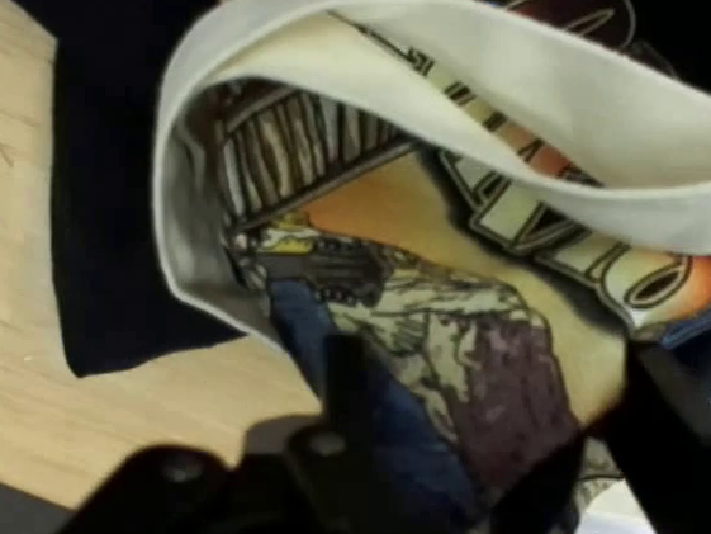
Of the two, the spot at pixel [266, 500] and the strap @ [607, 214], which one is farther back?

The strap @ [607, 214] is further.

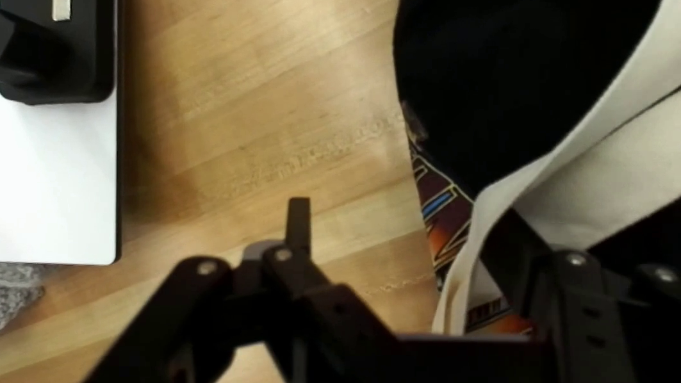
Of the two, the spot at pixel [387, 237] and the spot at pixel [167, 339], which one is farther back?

The spot at pixel [387, 237] is further.

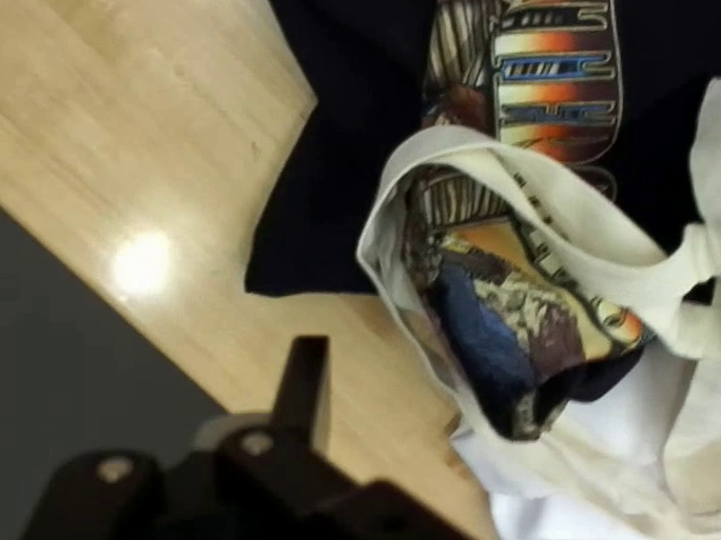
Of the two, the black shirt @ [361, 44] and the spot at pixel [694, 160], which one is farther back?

The black shirt @ [361, 44] is further.

